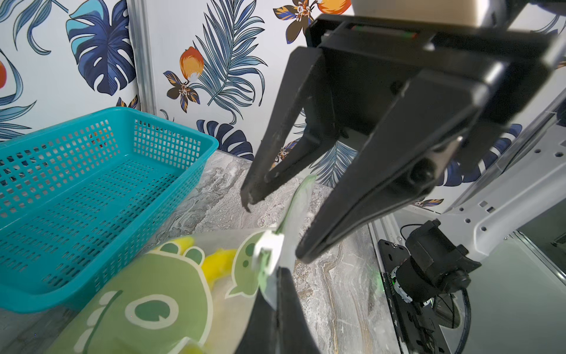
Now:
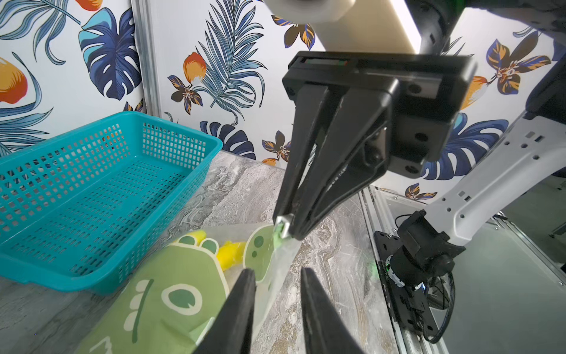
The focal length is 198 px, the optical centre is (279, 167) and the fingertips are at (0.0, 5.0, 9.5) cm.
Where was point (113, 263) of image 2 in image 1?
[88, 274]
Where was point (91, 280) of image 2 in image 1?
[60, 295]
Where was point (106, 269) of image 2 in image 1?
[80, 281]
